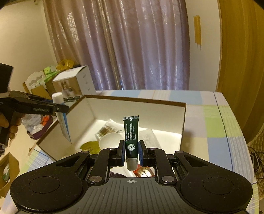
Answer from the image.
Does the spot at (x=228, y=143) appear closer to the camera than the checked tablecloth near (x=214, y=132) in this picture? yes
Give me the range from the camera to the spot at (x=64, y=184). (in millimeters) 49
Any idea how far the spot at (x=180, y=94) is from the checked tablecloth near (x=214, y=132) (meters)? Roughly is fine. 0.25
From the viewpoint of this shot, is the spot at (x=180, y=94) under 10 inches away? no
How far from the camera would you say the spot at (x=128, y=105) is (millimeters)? 362
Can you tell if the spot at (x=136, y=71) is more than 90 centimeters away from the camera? yes
